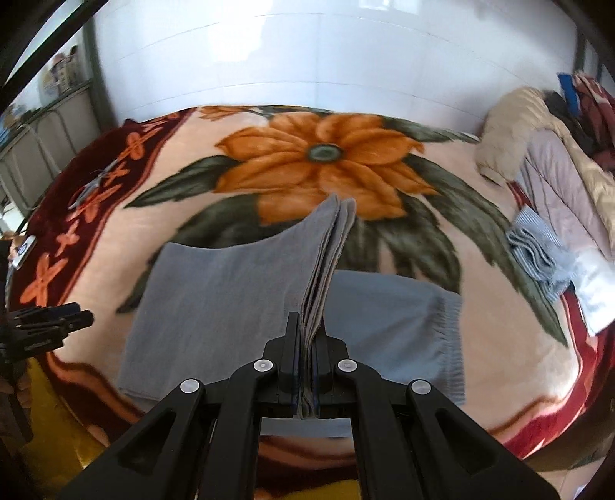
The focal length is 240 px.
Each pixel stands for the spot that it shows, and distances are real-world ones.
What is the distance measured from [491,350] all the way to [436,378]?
4.49 inches

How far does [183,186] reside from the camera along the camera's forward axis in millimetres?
417

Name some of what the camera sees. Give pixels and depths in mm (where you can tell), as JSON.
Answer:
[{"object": "folded striped cloth", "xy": [538, 250]}, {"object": "frayed hem", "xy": [452, 339], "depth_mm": 209}, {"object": "folded grey pants", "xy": [231, 296]}]

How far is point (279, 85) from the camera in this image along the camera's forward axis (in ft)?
2.024

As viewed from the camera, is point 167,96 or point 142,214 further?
point 167,96

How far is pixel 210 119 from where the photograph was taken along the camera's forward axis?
22.06 inches

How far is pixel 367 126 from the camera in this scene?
52.2 centimetres

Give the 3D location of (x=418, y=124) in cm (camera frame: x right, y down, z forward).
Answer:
(31.1, -37.8, 54.1)

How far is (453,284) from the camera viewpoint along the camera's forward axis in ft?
0.870

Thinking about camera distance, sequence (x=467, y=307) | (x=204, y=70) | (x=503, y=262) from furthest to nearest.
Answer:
(x=204, y=70) > (x=503, y=262) > (x=467, y=307)

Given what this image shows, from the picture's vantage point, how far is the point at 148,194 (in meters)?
0.402

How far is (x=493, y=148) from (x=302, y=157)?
479 millimetres

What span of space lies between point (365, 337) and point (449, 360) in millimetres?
98

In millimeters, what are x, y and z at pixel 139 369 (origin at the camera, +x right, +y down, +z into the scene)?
(-173, 114, 177)

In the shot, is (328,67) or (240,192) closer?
(240,192)

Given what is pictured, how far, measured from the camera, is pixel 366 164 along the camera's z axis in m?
0.468

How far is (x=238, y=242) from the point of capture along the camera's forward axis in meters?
0.309

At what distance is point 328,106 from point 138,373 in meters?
0.834
